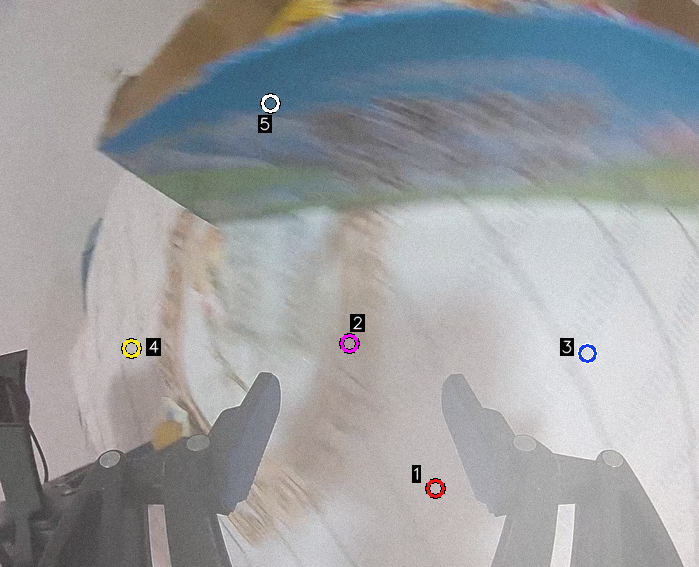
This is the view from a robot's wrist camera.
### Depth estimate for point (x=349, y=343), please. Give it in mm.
173

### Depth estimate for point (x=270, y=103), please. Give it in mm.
105

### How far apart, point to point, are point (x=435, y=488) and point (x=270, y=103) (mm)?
187

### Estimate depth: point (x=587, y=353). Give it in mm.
117

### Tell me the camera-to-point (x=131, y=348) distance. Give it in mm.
262

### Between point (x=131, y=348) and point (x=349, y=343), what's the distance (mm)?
234

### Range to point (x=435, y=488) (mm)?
135

